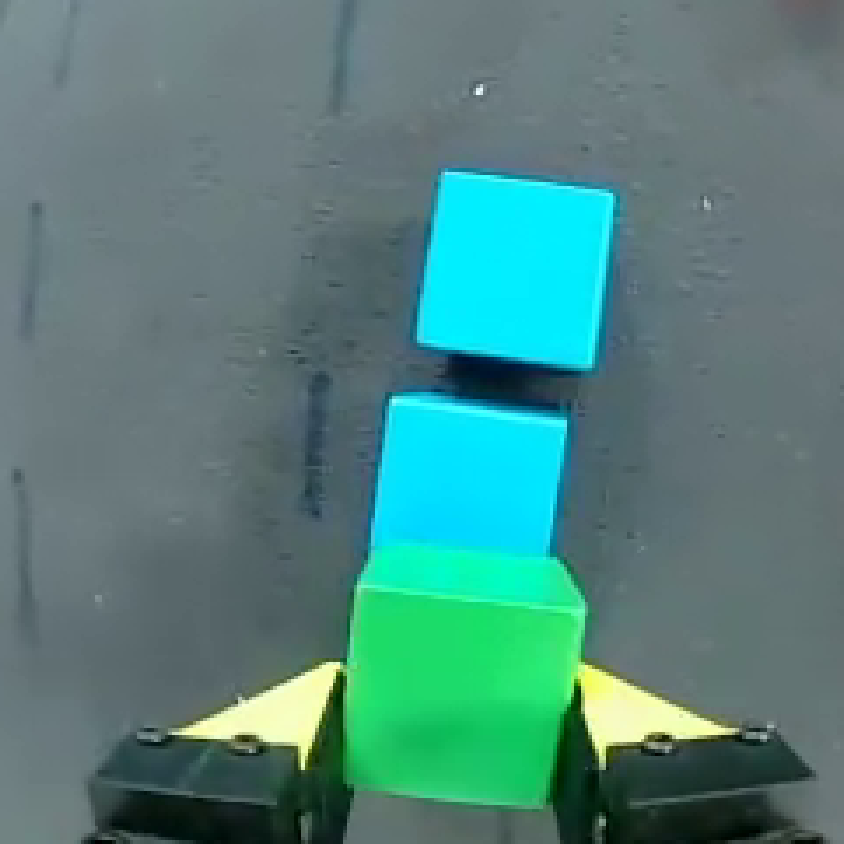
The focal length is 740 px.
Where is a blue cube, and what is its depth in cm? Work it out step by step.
Location: (523, 246)
Edge pixels: (428, 260), (605, 282)
Size in pixels = √((605 - 428)² + (282 - 260)²) = 178 px
Physical size ≈ 2.9 cm
Depth = focal length · physical size / size in pixels = 740 · 2.9 / 178 = 12.1 cm
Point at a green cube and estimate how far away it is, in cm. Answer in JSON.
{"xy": [467, 639], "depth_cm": 9.1}
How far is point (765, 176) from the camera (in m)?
0.14
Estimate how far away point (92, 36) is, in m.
0.17
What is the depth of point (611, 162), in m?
0.15
